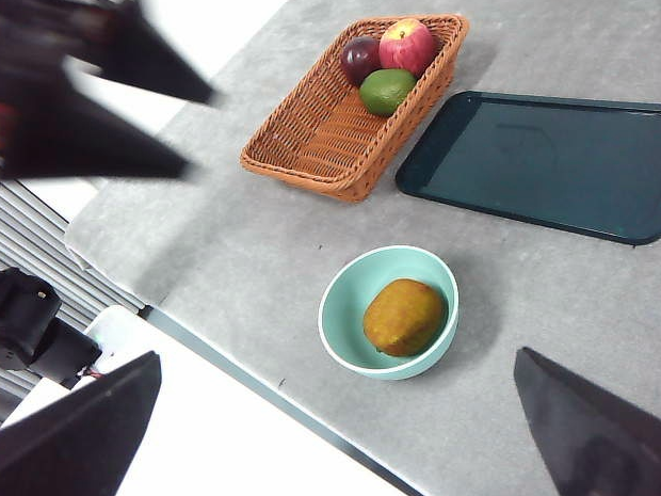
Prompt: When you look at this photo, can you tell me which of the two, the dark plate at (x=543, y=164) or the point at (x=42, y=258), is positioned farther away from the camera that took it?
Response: the point at (x=42, y=258)

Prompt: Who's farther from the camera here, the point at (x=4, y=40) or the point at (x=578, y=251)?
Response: the point at (x=578, y=251)

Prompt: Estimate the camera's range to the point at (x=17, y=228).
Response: 1368 mm

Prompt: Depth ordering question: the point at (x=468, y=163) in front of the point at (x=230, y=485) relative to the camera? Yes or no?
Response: no

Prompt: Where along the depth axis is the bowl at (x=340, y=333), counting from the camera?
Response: 419 mm

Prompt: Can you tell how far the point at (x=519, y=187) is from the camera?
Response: 474 mm

